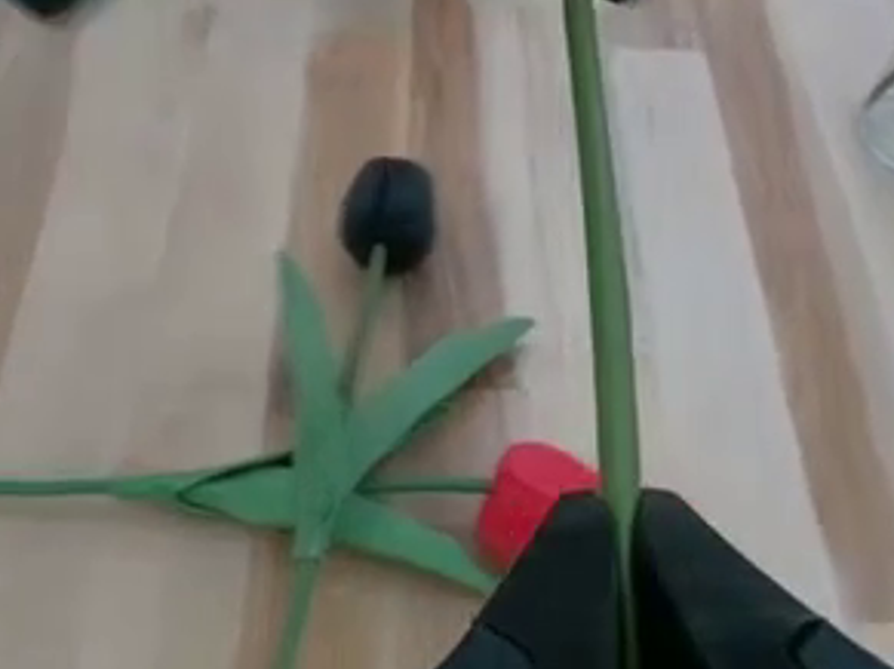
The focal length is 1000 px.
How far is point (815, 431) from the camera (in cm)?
33.3
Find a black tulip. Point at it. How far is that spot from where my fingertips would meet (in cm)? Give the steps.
Where the fingertips would meet: pixel (620, 538), depth ≈ 10.9 cm
Black tulip: pixel (391, 197), depth ≈ 34.5 cm
Forward = object depth − fingertip depth = 34.5 − 10.9 = 23.6 cm
Right of the fingertips ≈ -5.6 cm
Down from the fingertips ≈ -7.8 cm
Distance = √(forward² + right² + down²) = √(23.6² + (-5.6)² + (-7.8)²) = 25.5 cm
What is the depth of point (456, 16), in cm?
45.0
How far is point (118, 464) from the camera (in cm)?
30.8
